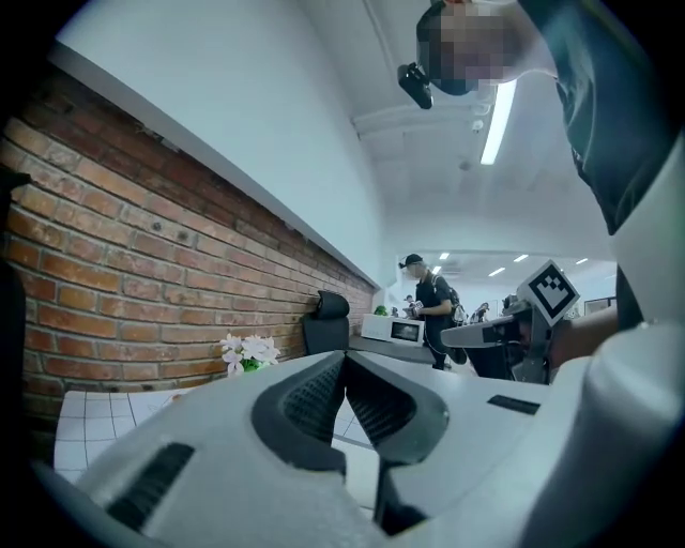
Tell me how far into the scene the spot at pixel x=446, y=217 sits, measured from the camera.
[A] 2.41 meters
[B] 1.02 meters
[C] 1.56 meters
A
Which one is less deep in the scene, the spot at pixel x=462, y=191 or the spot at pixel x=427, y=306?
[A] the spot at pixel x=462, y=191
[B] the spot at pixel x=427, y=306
B
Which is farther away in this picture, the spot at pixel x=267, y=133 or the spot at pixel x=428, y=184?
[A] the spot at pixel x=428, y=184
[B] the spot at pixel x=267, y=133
A
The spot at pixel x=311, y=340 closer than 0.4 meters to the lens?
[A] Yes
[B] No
B
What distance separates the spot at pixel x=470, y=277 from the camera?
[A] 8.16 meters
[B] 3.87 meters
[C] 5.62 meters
B
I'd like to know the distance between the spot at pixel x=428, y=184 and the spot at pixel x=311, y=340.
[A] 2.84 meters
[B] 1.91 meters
A
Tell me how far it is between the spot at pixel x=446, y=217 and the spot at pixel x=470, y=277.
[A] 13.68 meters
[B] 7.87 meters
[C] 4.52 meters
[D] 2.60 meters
D
